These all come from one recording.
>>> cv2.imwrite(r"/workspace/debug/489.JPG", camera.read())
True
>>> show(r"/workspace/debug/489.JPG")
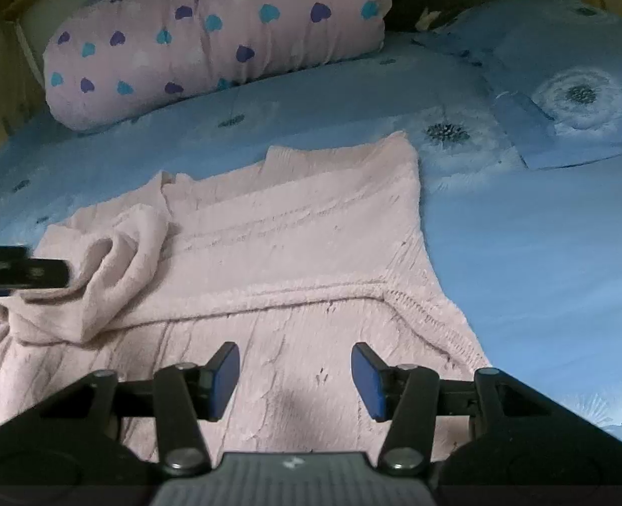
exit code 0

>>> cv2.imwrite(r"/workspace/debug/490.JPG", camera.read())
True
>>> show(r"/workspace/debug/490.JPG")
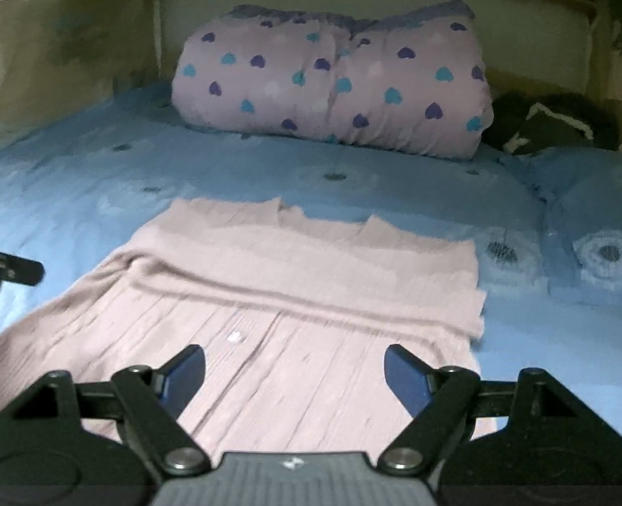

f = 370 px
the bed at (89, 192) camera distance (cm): 63.3
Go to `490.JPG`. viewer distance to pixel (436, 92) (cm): 78.0
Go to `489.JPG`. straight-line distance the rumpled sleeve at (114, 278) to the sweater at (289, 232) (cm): 14.4
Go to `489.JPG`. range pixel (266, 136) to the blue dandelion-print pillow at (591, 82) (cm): 43.1
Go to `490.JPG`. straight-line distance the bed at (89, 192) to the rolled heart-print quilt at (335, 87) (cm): 60.7
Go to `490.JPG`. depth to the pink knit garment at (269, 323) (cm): 34.2
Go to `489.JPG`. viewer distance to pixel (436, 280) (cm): 21.4
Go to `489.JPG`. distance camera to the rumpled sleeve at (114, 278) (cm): 26.4
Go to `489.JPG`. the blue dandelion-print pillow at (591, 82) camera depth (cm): 30.3
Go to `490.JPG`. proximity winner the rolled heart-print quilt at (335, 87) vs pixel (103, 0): rolled heart-print quilt at (335, 87)
